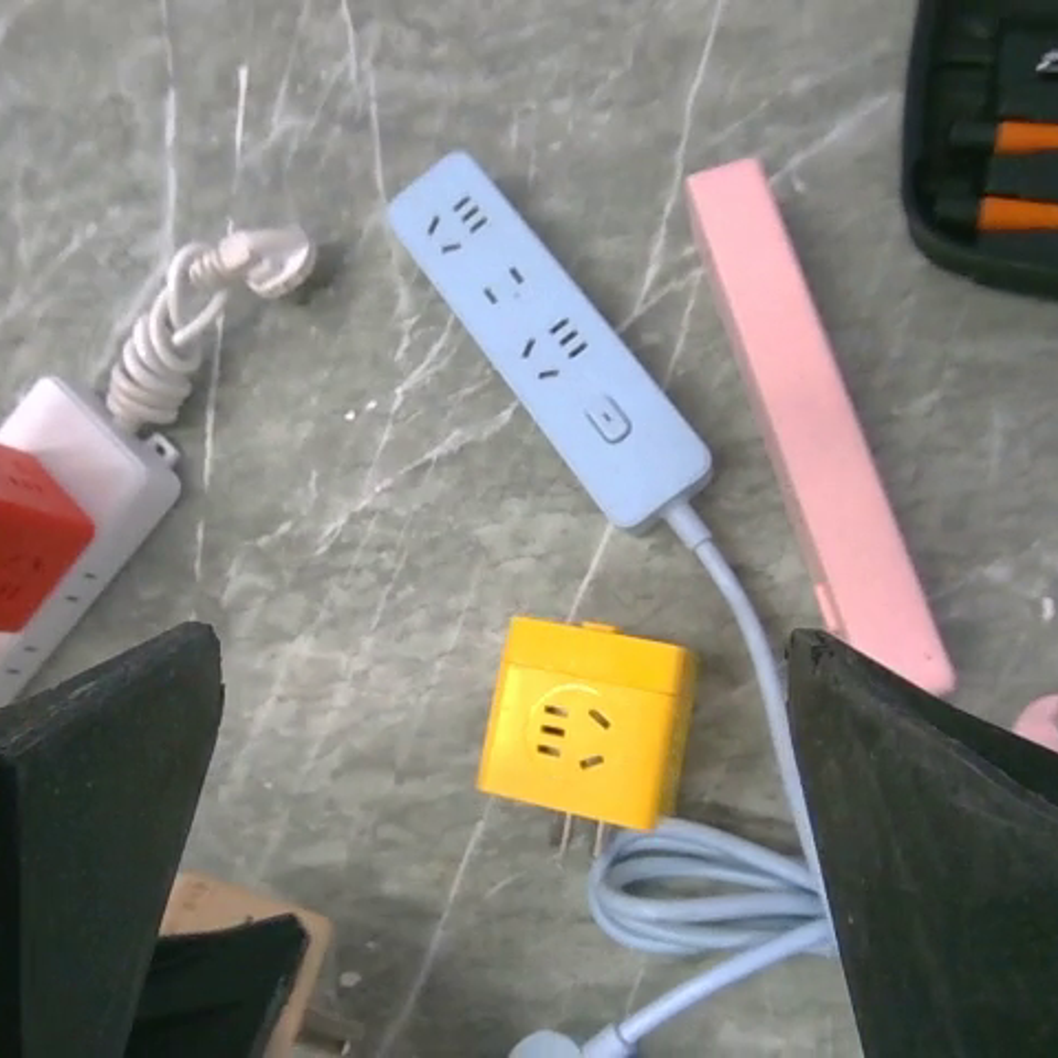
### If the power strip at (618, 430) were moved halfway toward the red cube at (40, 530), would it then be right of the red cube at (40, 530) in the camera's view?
Yes

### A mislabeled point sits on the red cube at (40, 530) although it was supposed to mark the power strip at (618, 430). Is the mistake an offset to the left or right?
Left

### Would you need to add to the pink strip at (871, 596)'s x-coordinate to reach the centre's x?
No

